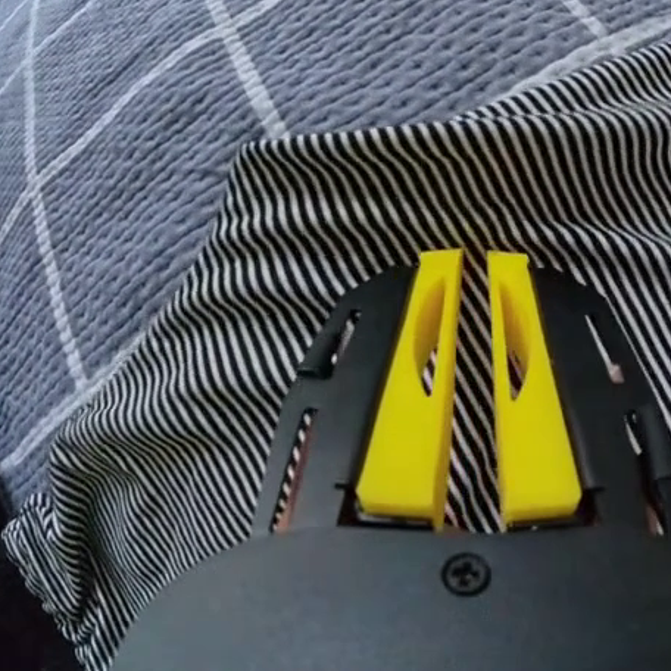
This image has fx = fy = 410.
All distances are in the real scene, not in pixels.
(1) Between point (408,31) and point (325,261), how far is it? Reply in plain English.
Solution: 0.143 metres
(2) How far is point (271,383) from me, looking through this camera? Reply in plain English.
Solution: I'd estimate 0.188 metres.
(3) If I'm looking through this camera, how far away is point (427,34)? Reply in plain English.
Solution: That's 0.189 metres.
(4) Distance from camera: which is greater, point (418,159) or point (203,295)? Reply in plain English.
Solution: The farther one is point (203,295).
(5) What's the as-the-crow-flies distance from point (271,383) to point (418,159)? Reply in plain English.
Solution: approx 0.117 metres
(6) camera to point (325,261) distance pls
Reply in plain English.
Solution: It's about 0.188 metres away.
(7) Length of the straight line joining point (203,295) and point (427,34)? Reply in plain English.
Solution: Approximately 0.184 metres.
